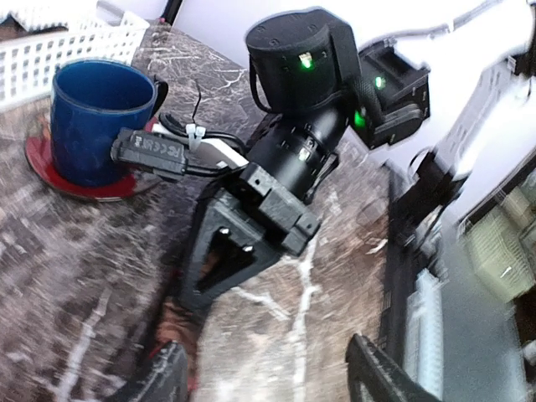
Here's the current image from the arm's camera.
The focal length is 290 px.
**How far off is the red saucer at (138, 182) from whoever took this picture?
A. 17 centimeters
B. 8 centimeters
C. 25 centimeters
D. 12 centimeters**
C. 25 centimeters

**If I want the fingers aimed exactly at the red saucer, how do I shift them without going forward?
A. left: 12 centimeters, up: 0 centimeters
B. right: 12 centimeters, up: 0 centimeters**
A. left: 12 centimeters, up: 0 centimeters

